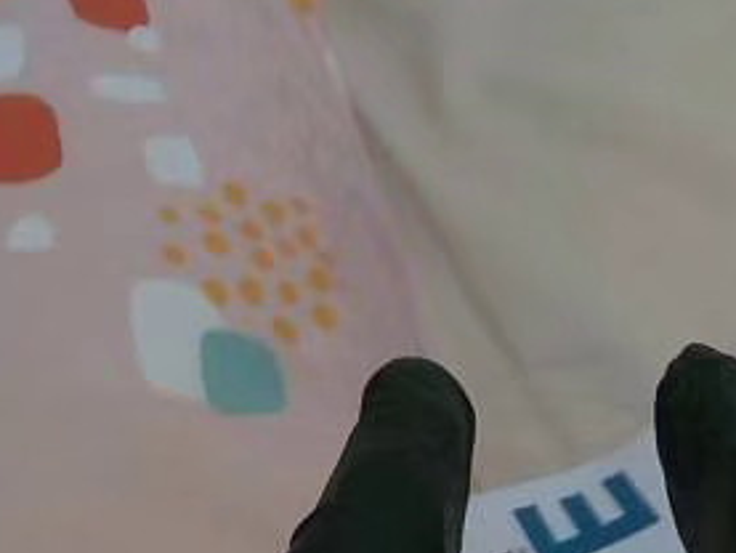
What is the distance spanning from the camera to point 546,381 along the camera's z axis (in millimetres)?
365

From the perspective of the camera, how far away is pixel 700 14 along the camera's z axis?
467mm

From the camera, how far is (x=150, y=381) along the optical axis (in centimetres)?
24.1

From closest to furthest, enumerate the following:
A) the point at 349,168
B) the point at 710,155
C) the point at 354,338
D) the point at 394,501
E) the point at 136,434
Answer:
the point at 394,501 → the point at 136,434 → the point at 354,338 → the point at 349,168 → the point at 710,155

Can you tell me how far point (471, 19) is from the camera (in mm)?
499

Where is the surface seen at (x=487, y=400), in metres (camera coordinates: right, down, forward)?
(0.041, 0.042, 0.365)

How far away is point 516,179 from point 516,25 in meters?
0.097

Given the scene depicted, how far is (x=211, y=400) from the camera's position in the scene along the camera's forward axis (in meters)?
0.240

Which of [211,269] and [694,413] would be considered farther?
[211,269]

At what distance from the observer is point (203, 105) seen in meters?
0.315

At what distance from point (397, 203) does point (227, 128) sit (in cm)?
13.5

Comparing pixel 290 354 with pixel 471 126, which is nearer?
pixel 290 354

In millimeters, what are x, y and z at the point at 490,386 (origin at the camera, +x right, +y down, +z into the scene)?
(42, 38, 369)

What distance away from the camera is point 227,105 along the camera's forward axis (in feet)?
1.046

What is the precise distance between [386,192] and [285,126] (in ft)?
0.390

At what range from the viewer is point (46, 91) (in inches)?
12.01

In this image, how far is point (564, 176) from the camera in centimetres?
42.4

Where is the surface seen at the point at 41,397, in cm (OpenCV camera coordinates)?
(-6.9, 2.6, 23.5)

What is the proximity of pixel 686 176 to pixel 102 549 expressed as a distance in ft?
0.910

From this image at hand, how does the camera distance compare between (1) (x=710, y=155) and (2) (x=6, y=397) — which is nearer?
(2) (x=6, y=397)

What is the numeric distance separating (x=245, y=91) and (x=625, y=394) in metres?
0.156

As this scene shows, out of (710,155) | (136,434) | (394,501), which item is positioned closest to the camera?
(394,501)
